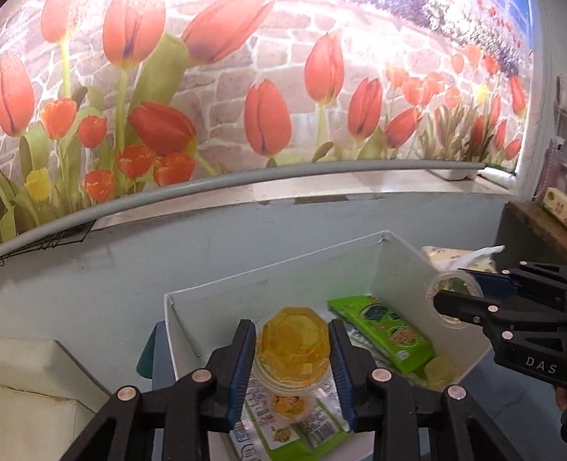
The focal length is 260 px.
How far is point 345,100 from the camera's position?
1.028ft

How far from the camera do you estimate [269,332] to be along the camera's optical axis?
0.331 feet

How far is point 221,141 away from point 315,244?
0.760 feet

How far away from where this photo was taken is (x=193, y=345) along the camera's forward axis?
27.3 centimetres

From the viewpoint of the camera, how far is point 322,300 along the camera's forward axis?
32.9cm

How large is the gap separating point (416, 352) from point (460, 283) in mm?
129

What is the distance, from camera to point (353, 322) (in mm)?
303

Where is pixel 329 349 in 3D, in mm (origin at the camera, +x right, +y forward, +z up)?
(19, 99, -50)

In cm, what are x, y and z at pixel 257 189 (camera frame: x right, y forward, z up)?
(-4.2, 40.6, 6.5)

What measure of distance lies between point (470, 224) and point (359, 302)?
0.405 meters

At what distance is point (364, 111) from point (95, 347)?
726 millimetres

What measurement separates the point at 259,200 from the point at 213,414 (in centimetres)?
33.5

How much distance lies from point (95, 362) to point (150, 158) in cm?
57.4

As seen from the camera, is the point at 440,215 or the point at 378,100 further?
the point at 440,215

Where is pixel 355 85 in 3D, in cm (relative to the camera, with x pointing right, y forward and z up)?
(9.6, 30.4, 20.1)

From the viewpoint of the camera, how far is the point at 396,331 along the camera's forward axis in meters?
0.279

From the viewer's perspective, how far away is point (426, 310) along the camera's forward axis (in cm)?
27.5

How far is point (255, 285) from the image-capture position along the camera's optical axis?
0.881 ft

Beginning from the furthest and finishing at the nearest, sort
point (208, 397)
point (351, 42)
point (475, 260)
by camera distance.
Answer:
1. point (475, 260)
2. point (351, 42)
3. point (208, 397)

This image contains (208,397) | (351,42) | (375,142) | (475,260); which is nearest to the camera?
(208,397)

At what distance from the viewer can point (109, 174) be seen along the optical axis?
10.45 inches

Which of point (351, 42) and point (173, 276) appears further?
point (173, 276)

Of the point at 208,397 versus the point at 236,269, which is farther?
the point at 236,269
